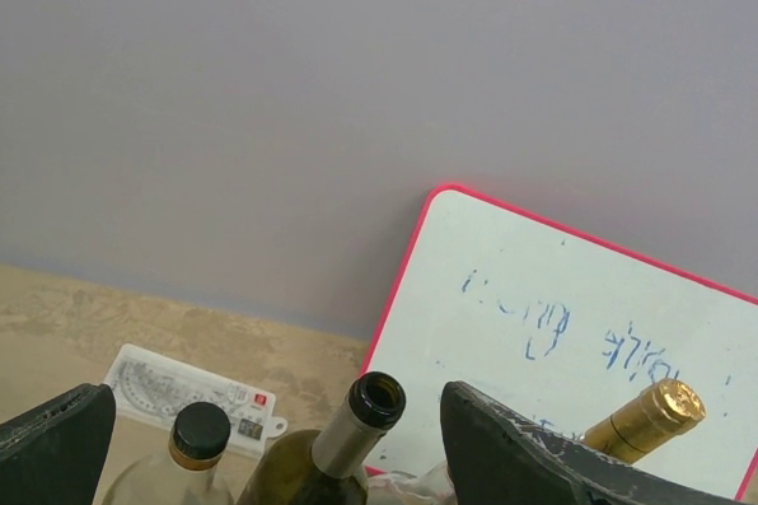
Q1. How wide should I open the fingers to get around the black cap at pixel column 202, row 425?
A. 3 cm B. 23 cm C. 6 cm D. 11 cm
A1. A

